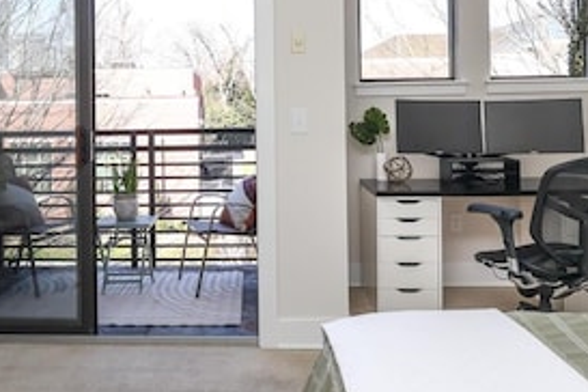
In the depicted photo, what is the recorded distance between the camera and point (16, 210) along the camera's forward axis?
3.28m

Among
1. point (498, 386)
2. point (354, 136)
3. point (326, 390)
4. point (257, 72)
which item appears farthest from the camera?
point (354, 136)

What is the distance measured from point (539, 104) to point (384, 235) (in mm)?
1416

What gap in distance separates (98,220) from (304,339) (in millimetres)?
1225

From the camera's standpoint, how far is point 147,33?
3.67 metres

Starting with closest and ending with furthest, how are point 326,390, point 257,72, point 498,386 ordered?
1. point 498,386
2. point 326,390
3. point 257,72

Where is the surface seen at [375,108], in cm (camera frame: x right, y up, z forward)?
(49, 55, 400)

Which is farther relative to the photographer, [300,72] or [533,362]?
[300,72]

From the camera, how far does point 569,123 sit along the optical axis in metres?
4.09

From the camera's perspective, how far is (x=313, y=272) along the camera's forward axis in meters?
3.25

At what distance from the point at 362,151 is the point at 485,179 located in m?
0.75

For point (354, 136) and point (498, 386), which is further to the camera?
point (354, 136)

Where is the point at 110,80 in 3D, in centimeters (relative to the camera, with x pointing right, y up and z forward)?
(-109, 68, 363)

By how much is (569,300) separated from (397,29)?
75.0 inches

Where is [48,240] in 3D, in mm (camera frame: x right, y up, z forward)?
(-1309, -228, 3333)

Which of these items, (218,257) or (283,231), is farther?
(218,257)

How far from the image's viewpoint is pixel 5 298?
3.33 m

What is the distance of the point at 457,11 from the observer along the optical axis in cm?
418

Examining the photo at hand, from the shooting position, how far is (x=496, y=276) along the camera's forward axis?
4347 mm

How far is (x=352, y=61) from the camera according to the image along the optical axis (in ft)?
13.7

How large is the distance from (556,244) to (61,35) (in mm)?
2642

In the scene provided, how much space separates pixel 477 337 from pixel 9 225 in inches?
98.5

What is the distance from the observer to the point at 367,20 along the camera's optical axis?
13.7 feet
